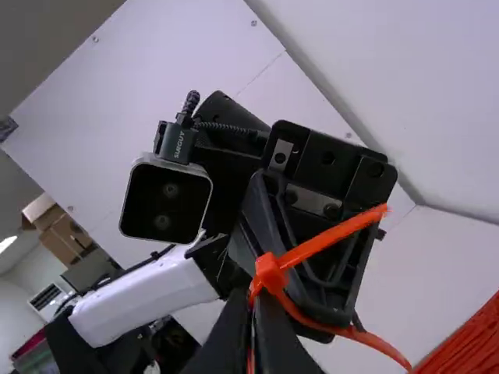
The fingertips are 44.0 cm off the work surface.
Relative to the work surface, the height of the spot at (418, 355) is 0.0 cm.
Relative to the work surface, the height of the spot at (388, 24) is 47.2 cm.
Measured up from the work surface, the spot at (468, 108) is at 27.5 cm.
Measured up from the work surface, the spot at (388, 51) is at 43.3 cm.
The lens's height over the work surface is 47.6 cm.
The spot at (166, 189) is 48.8 cm above the work surface.
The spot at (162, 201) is 48.5 cm above the work surface.
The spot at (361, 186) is 42.5 cm above the work surface.
